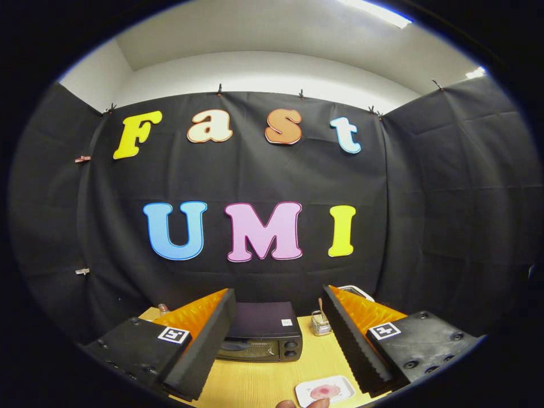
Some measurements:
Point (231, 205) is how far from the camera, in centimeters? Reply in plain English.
Measured from the camera, point (231, 205) is 79.8 cm away.
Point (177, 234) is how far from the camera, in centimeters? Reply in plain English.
Measured from the camera, point (177, 234) is 75.3 cm away.
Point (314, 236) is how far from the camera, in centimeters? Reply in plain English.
Measured from the camera, point (314, 236) is 84.8 cm away.
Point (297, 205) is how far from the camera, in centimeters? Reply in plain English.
Measured from the camera, point (297, 205) is 84.2 cm away.
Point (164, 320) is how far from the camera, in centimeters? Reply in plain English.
Measured from the camera, point (164, 320) is 7.4 cm away.
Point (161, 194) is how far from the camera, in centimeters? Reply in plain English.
Measured from the camera, point (161, 194) is 75.1 cm away.
